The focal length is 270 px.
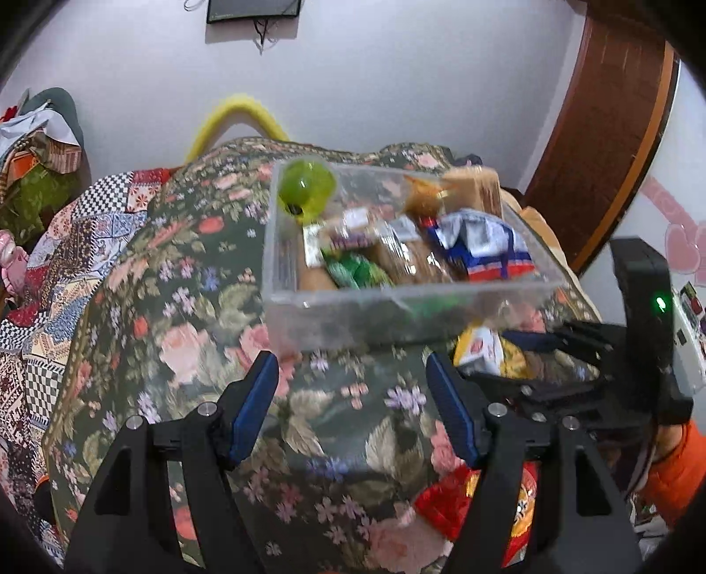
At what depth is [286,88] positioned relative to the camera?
0.988 meters

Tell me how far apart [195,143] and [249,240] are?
1.207 m

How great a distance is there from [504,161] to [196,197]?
2.072m

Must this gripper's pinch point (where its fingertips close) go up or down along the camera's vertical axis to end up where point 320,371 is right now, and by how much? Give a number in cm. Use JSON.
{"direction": "down", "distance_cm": 2.6}

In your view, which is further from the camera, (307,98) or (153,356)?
(307,98)

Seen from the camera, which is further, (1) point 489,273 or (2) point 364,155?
(2) point 364,155

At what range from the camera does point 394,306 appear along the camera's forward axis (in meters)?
0.159

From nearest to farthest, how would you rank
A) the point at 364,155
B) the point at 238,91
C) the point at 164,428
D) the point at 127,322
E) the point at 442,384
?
the point at 164,428 → the point at 442,384 → the point at 127,322 → the point at 364,155 → the point at 238,91

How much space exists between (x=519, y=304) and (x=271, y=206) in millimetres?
213

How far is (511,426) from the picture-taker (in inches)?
2.47

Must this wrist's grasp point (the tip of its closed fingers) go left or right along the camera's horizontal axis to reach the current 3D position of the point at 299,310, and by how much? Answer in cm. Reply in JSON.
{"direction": "left", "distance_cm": 2.9}

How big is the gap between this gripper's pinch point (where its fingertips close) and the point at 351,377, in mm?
63

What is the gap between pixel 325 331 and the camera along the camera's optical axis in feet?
0.557

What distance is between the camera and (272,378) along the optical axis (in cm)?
10.2

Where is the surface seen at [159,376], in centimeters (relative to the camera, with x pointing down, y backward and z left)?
(6.8, -15.6, 14.6)

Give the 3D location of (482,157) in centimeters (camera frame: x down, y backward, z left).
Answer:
(-89.9, -159.9, -89.2)

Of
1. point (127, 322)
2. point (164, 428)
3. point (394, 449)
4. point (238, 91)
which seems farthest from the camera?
point (238, 91)

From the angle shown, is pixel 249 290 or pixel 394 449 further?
pixel 249 290

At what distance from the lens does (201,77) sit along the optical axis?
2.601ft

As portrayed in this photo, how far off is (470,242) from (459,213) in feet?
0.107

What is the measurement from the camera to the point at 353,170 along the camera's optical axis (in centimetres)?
24.4

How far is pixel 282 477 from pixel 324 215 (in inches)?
8.39

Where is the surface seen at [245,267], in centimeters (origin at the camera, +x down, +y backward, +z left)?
(-1.7, -23.4, 9.9)

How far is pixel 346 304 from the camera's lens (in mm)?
147

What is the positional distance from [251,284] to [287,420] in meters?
0.119

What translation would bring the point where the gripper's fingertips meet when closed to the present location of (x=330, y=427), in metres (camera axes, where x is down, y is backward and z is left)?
(0.058, -0.029, 0.016)

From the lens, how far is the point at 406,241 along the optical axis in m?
0.209
